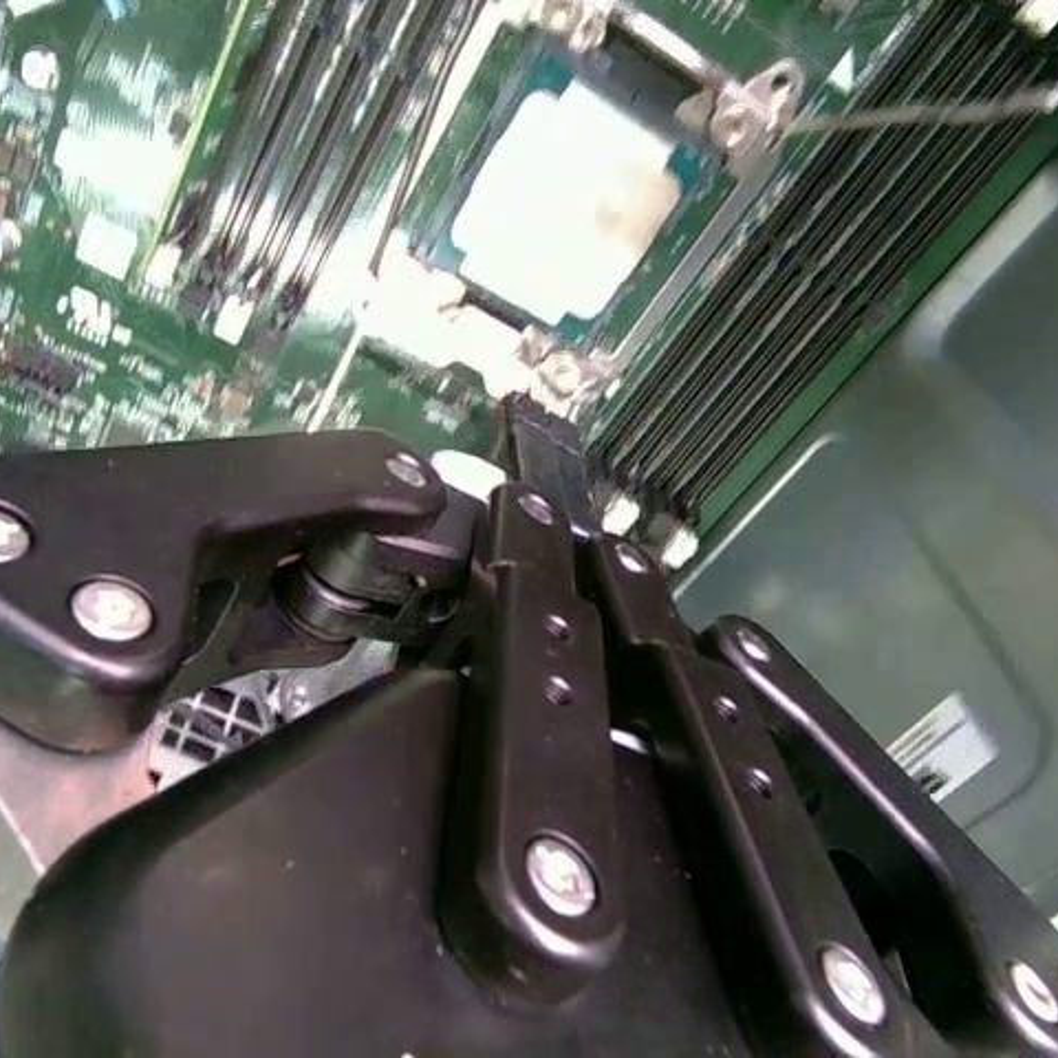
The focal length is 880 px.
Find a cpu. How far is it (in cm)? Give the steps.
Location: (598, 179)
Edges: (507, 298), (623, 116)
Apparent size = √((623 - 507)² + (298 - 116)²) = 216 px
Actual size ≈ 4.8 cm
Distance from the camera = focal length · actual size / apparent size = 880 · 4.8 / 216 = 19.6 cm
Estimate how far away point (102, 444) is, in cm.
25.5
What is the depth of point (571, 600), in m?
0.103
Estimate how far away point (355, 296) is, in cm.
22.5
